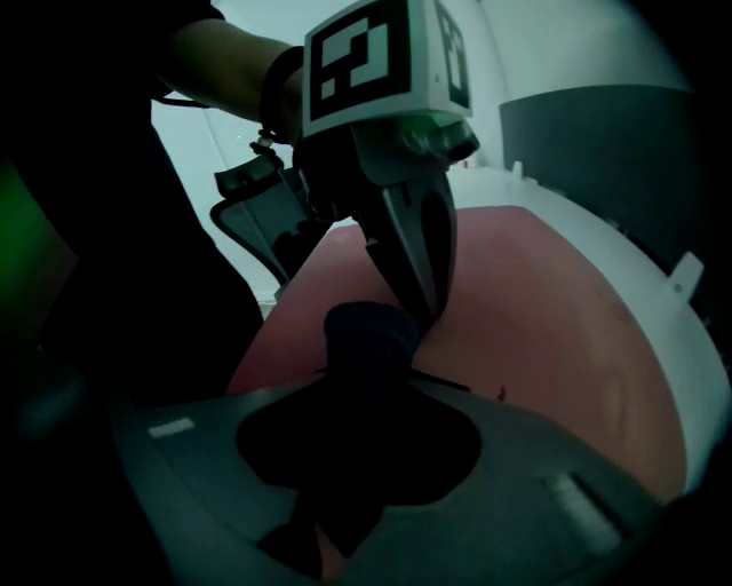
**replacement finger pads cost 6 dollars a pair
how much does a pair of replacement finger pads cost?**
6 dollars

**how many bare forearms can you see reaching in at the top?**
just one

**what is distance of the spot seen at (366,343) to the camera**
9.7 cm

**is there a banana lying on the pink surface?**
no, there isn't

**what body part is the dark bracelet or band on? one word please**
wrist

